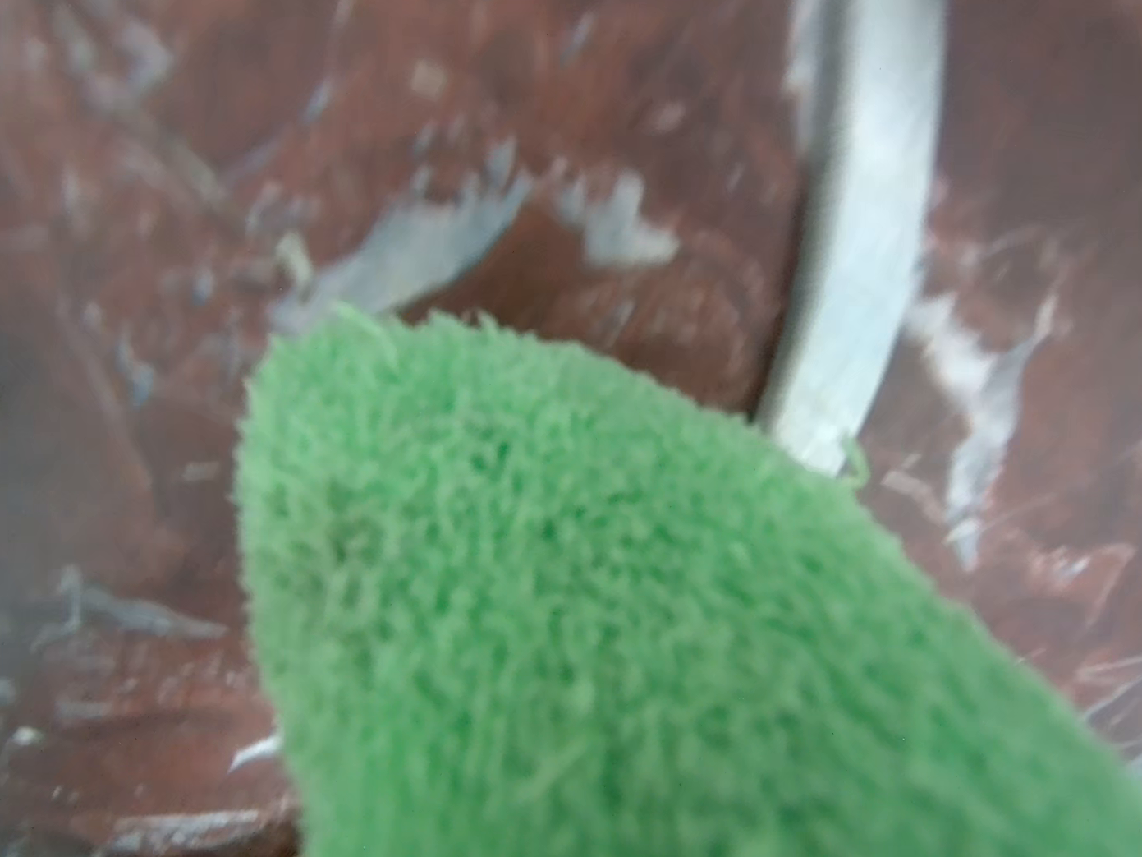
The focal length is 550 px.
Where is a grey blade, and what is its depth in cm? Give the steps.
Location: (856, 249)
Edge pixels: (806, 218), (921, 238)
Size in the image = √((921 − 806)² + (238 − 218)²) = 117 px
Physical size ≈ 1.5 cm
Distance = focal length × physical size ÷ size in the image = 550 × 1.5 ÷ 117 = 7.1 cm
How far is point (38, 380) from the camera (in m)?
0.071
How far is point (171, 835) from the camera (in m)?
0.124
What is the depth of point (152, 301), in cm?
6.7
